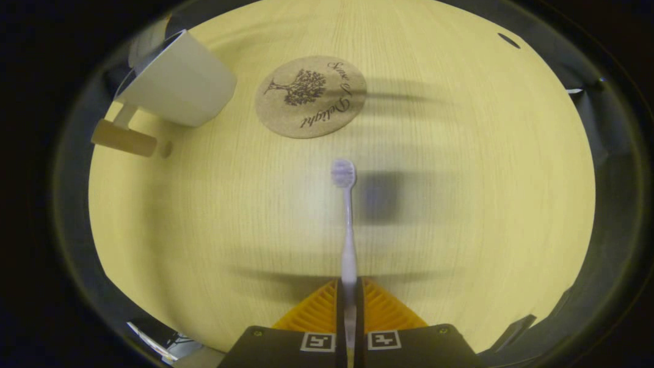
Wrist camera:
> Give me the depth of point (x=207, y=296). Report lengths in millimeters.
143
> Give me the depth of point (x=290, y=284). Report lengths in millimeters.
135
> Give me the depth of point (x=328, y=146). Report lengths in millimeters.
140
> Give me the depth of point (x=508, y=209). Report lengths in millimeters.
117
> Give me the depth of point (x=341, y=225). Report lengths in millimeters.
135
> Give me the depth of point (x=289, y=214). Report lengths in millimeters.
139
